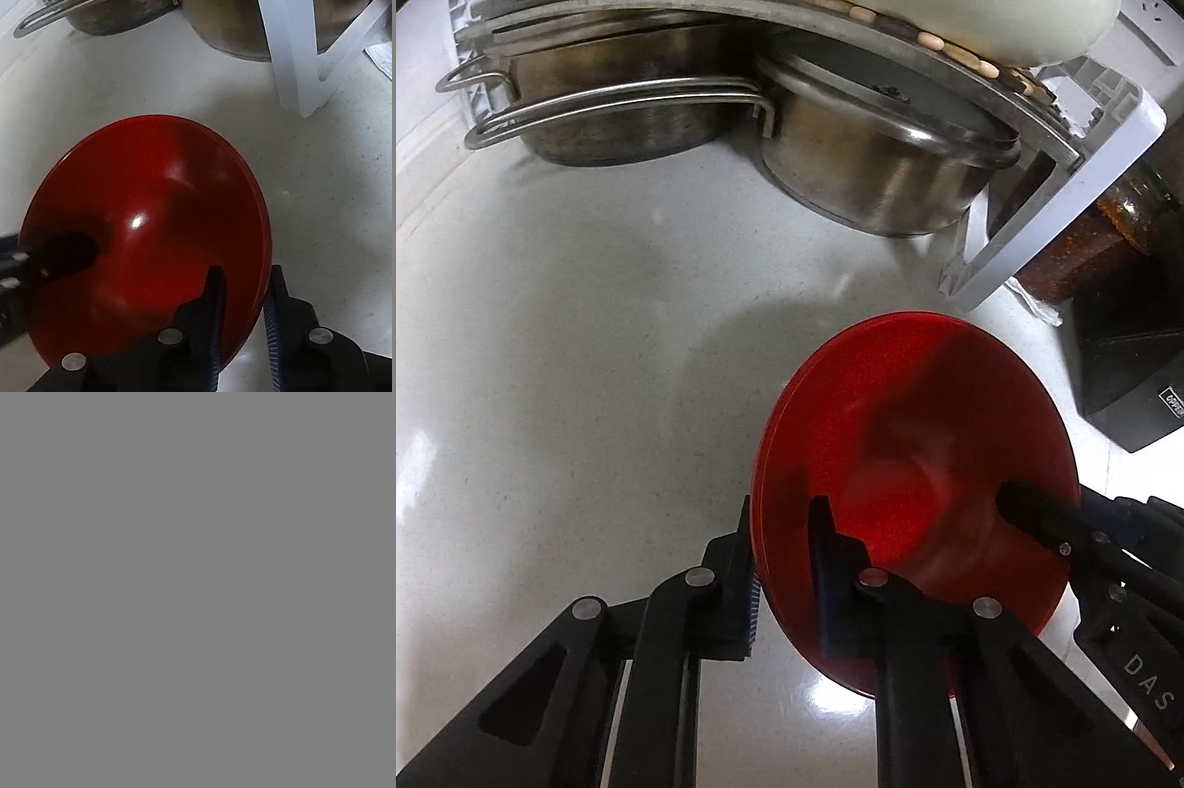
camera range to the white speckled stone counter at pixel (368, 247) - 142 mm
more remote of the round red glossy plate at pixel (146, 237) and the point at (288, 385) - the round red glossy plate at pixel (146, 237)
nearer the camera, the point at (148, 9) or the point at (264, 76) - the point at (264, 76)
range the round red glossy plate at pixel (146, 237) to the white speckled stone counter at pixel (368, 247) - 114 mm
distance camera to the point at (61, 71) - 299 mm
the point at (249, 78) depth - 208 mm
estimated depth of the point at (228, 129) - 197 mm
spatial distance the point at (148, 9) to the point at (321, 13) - 173 mm
